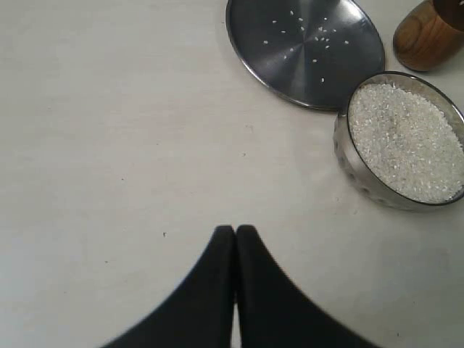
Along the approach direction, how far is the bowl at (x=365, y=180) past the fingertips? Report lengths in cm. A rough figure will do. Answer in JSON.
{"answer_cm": 19}
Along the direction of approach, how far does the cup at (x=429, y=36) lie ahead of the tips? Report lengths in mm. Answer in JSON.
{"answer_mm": 330}
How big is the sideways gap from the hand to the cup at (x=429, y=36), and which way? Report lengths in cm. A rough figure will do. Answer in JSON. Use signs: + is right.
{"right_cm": 22}
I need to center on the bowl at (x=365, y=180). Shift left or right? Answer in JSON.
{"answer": "right"}
